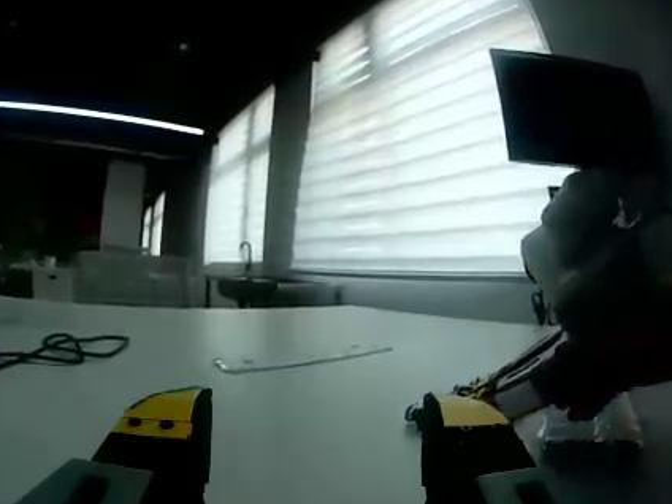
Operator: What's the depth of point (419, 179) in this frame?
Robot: 1.63 m
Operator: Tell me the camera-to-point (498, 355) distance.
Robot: 0.48 m
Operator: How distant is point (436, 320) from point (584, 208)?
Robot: 0.84 m
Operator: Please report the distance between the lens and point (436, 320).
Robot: 0.93 m
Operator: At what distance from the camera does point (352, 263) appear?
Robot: 1.94 m
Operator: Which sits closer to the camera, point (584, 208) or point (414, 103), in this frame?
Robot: Point (584, 208)
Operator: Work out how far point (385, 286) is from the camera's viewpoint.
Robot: 1.72 m
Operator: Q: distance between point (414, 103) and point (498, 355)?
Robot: 1.55 m
